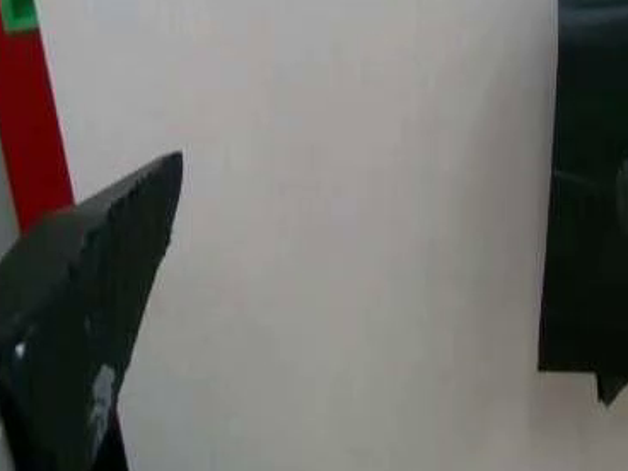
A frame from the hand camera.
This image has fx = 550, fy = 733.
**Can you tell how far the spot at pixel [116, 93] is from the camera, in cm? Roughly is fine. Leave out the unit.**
52

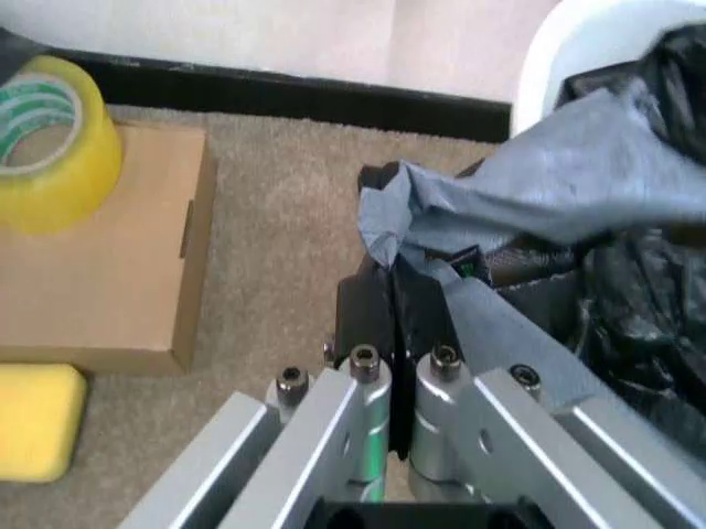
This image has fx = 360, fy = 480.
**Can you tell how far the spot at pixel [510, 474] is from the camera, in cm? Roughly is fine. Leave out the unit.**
7

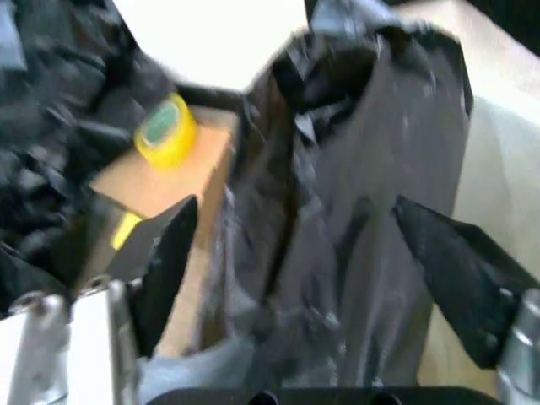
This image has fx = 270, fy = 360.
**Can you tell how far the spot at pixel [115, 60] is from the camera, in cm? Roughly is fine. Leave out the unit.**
66

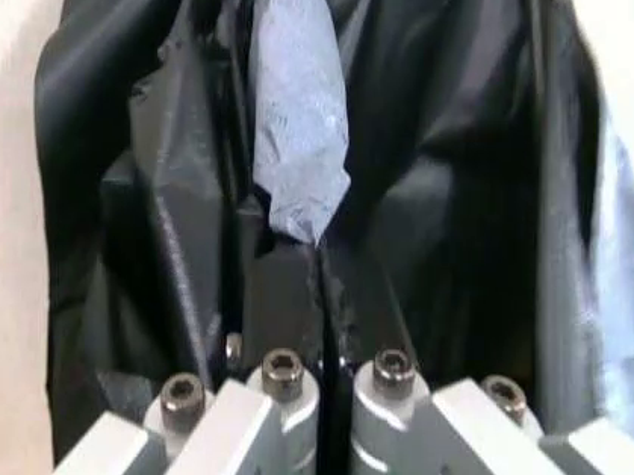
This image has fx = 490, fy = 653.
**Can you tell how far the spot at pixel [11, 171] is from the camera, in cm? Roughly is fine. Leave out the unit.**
24

